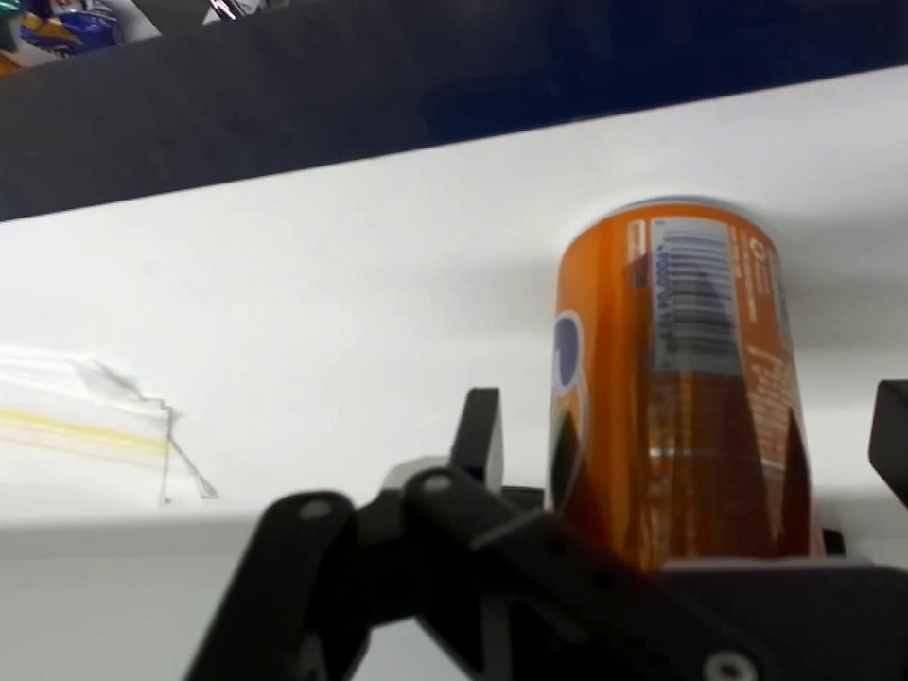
Moving sideways at a steady speed, the can at (678, 485) would exit the picture slowest by heading which way, left or right? -> Left
Is a left pan the correct fix for the can at (678, 485) being off-centre? -> No
